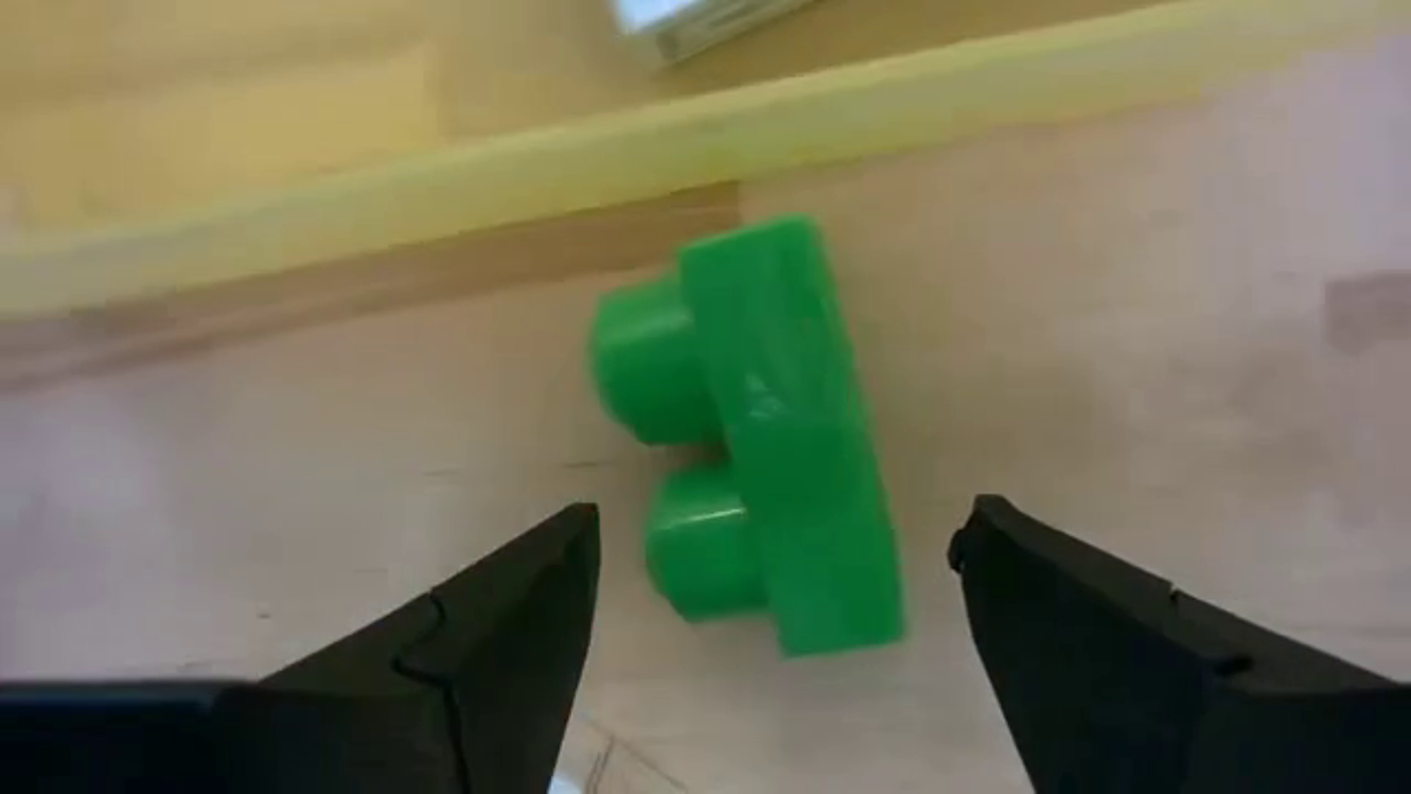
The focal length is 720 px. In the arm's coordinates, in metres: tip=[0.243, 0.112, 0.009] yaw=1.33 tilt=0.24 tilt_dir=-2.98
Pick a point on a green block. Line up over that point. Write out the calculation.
Green block: pixel (722, 351)
Spot straight below the gripper: (777, 528)
Error right in the picture ≈ -0.008 m
Error up in the picture ≈ 0.027 m
Picture right, in the arm's axes = (cos(yaw), sin(yaw)) = (cos(1.33), sin(1.33)) = (0.238, 0.971)
Picture up, in the arm's axes = (-sin(yaw), cos(yaw)) = (-0.971, 0.238)
Move = error right × picture right + error up × picture up = -0.008 × (0.238, 0.971) + 0.027 × (-0.971, 0.238) = (-0.028, -0.001) m
Target = tip + move = (0.243, 0.112) + (-0.028, -0.001) = (0.215, 0.111) m
Length of the move = √((-0.028)² + (-0.001)²) = 0.028 m
Lined up before moving (within 0.02 m)? 0.028 ≥ 0.02, so no
